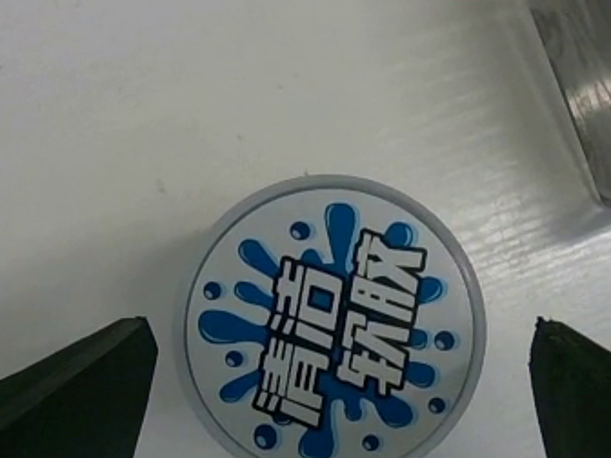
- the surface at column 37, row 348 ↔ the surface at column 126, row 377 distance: 9 cm
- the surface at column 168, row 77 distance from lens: 22 cm
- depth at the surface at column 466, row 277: 14 cm
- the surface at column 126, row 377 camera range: 14 cm
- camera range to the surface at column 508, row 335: 21 cm
